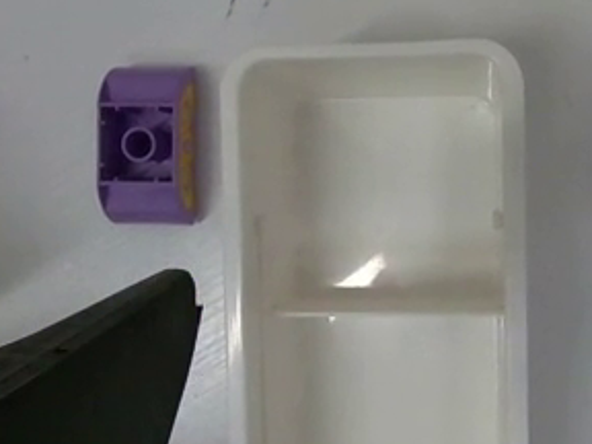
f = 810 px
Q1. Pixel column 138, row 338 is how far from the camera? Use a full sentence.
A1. The photo places pixel column 138, row 338 at a depth of 131 millimetres.

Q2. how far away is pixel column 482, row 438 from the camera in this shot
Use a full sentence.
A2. From the look of it, pixel column 482, row 438 is 313 millimetres from the camera.

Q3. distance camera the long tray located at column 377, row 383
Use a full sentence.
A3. Seen from the camera, the long tray located at column 377, row 383 lies at a depth of 322 millimetres.

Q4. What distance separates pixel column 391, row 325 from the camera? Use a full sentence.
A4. The photo places pixel column 391, row 325 at a depth of 320 millimetres.

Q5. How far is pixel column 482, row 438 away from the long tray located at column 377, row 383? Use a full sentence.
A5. Measured point to point, pixel column 482, row 438 and the long tray located at column 377, row 383 are 47 millimetres apart.

